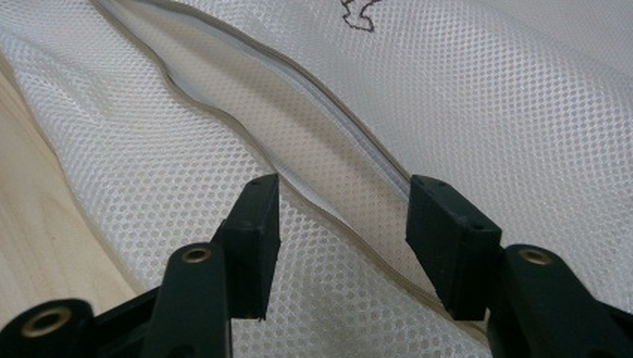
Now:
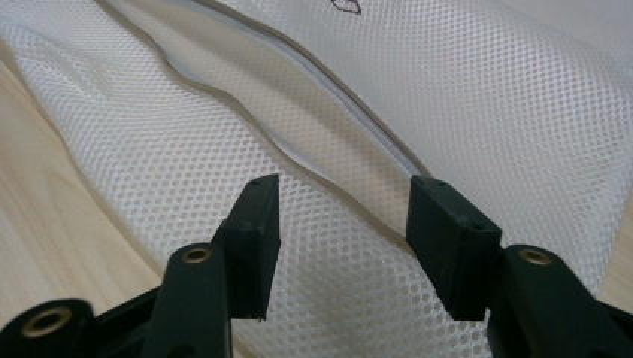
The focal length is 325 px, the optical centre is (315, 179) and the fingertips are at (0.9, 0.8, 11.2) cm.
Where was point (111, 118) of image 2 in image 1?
[109, 140]
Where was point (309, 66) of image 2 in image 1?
[314, 90]
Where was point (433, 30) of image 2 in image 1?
[449, 50]
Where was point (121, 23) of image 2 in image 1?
[125, 35]
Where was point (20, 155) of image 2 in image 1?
[14, 177]
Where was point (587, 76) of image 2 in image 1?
[596, 95]
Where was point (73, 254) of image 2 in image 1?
[64, 287]
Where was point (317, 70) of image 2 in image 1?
[321, 94]
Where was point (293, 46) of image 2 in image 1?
[298, 69]
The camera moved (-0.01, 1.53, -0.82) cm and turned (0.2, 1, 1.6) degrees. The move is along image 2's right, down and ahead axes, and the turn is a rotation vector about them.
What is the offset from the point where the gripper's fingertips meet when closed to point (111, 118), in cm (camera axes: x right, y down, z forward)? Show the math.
In image 1: (109, 140)
Lens distortion: small
With the camera's turn undone = (109, 140) rotated by (-0.2, -1, -1.6) degrees = (100, 147)
Parallax in y = 147 − 118 = 29 px
Pixels from centre = 147 − 179 = -32 px
Depth = (focal length × move down − pixels from centre × move ahead) ÷ parallax = (325 × 1.53 − (-32) × (-0.82)) ÷ 29 = (497.25 − 26.24) ÷ 29 = 471.01 ÷ 29 = 16.2 cm
Right of the camera = (x − centre x) × depth ÷ focal length = (111 − 315) × 16.2 ÷ 325 = -10.2 cm
Down from the camera = (y − centre y) × depth ÷ focal length = (118 − 179) × 16.2 ÷ 325 = -3.0 cm
Offset = (right, down, depth) − fingertips = (-10.2, -3.0, 16.2) − (0.9, 0.8, 11.2) = (-11.1, -3.8, 5.0) cm
If I closed now, would that point be between the fingertips? no
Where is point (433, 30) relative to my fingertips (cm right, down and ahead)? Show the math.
In image 1: (449, 50)
Lens distortion: small
With the camera's turn undone = (449, 50) rotated by (-0.2, -1, -1.6) degrees = (439, 49)
Parallax in y = 49 − 30 = 19 px
Pixels from centre = 49 − 179 = -130 px
Depth = (focal length × move down − pixels from centre × move ahead) ÷ parallax = (325 × 1.53 − (-130) × (-0.82)) ÷ 19 = (497.25 − 106.6) ÷ 19 = 390.65 ÷ 19 = 20.6 cm
Right of the camera = (x − centre x) × depth ÷ focal length = (433 − 315) × 20.6 ÷ 325 = 7.5 cm
Down from the camera = (y − centre y) × depth ÷ focal length = (30 − 179) × 20.6 ÷ 325 = -9.4 cm
Offset = (right, down, depth) − fingertips = (7.5, -9.4, 20.6) − (0.9, 0.8, 11.2) = (6.6, -10.2, 9.4) cm
If I closed now, would that point be between the fingertips? no
